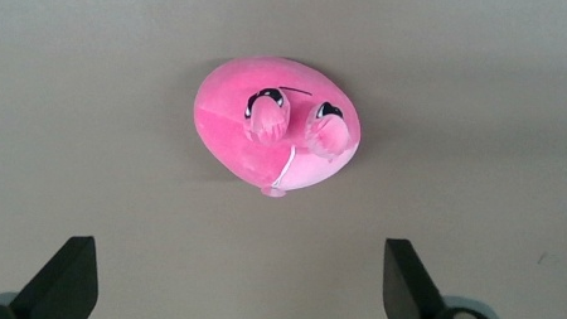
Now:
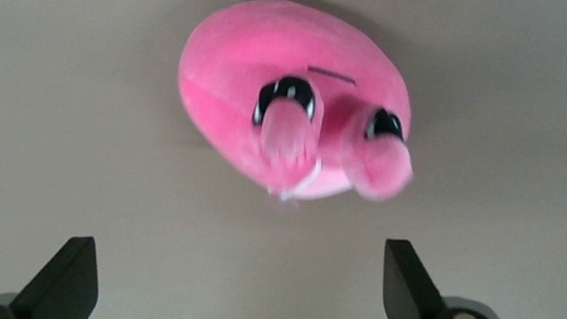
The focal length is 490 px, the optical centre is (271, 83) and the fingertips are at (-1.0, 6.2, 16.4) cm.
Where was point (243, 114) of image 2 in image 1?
[240, 123]
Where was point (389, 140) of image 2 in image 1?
[333, 117]
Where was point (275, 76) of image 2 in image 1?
[257, 90]
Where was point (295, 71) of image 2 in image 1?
[270, 86]
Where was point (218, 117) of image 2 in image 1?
[223, 130]
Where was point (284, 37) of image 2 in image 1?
[262, 70]
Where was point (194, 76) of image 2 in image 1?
[205, 105]
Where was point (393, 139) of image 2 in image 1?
[336, 117]
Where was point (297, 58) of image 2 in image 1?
[272, 81]
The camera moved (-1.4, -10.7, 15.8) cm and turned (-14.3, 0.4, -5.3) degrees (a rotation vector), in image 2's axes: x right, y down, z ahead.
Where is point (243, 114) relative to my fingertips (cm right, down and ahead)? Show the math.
In image 1: (240, 123)
Lens distortion: small
With the camera's turn undone = (240, 123) rotated by (14.3, -0.4, 5.3) degrees = (238, -3)
Shift in y = -3 - 114 = -117 px
Pixels from centre = -3 - 83 = -86 px
Depth = (focal length × move down - pixels from centre × move ahead) / shift = (490 × (-10.7) - (-86) × 15.8) / (-117) = (-5243 - (-1358.8)) / (-117) = -3884.2 / (-117) = 33.2 cm
Right of the camera = (x - centre x) × depth / focal length = (243 - 271) × 33.2 / 490 = -1.9 cm
Down from the camera = (y - centre y) × depth / focal length = (114 - 83) × 33.2 / 490 = 2.1 cm
From the fingertips = (right, down, depth) - fingertips = (-1.9, 2.1, 33.2) - (-1.0, 6.2, 16.4) = (-0.9, -4.1, 16.8) cm
Between the fingers? no
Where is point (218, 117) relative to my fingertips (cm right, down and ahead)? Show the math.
In image 1: (223, 130)
Lens distortion: small
With the camera's turn undone = (223, 130) rotated by (14.3, -0.4, 5.3) degrees = (221, 2)
Shift in y = 2 - 117 = -115 px
Pixels from centre = 2 - 83 = -81 px
Depth = (focal length × move down - pixels from centre × move ahead) / shift = (490 × (-10.7) - (-81) × 15.8) / (-115) = (-5243 - (-1279.8)) / (-115) = -3963.2 / (-115) = 34.5 cm
Right of the camera = (x - centre x) × depth / focal length = (218 - 271) × 34.5 / 490 = -3.7 cm
Down from the camera = (y - centre y) × depth / focal length = (117 - 83) × 34.5 / 490 = 2.4 cm
From the fingertips = (right, down, depth) - fingertips = (-3.7, 2.4, 34.5) - (-1.0, 6.2, 16.4) = (-2.7, -3.8, 18.1) cm
Between the fingers? no
